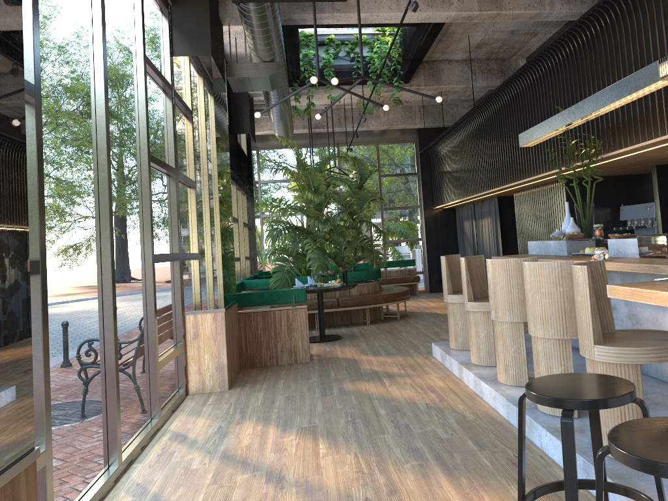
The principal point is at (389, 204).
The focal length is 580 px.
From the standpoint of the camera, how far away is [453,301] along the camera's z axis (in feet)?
19.6

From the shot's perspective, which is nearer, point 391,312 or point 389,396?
point 389,396

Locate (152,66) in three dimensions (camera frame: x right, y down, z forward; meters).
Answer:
(-2.01, -1.17, 4.93)

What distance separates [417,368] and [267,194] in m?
8.78

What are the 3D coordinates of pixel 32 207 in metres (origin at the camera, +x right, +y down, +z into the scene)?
(-1.64, 0.01, 2.66)

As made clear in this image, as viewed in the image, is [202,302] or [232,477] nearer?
[232,477]

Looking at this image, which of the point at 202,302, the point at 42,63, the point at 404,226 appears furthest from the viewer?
the point at 404,226

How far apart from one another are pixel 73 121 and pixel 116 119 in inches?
31.1

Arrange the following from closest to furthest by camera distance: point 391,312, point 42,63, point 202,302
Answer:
point 42,63 → point 202,302 → point 391,312

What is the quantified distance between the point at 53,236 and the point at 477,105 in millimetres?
6862

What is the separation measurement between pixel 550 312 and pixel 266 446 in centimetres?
208

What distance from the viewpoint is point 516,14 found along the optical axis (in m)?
7.08

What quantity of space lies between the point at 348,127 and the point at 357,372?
825 centimetres

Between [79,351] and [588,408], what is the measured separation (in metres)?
2.65

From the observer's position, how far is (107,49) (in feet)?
13.0

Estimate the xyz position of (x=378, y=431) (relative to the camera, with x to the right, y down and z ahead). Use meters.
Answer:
(-0.07, 1.58, 4.03)

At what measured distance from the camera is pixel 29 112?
8.81 feet

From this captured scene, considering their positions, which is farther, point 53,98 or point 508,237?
point 508,237

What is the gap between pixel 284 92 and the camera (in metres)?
8.34

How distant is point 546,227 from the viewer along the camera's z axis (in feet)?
29.2

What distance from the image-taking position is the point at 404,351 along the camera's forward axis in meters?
6.84

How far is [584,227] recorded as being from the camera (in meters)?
5.99

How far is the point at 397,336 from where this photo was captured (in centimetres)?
800
